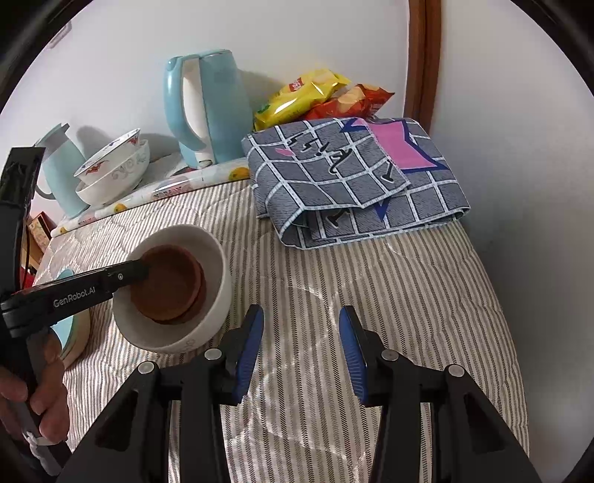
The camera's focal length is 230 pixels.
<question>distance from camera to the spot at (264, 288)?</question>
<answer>22.3 centimetres.</answer>
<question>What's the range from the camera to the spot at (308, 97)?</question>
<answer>Close to 31.3 centimetres.</answer>
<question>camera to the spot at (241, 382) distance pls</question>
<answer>That's 7.0 centimetres.</answer>
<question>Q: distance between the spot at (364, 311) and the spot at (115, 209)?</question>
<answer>Somewhere around 44.4 centimetres.</answer>
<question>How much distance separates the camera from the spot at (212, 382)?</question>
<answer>About 6.5 centimetres from the camera.</answer>
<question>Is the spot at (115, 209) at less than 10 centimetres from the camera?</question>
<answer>No</answer>
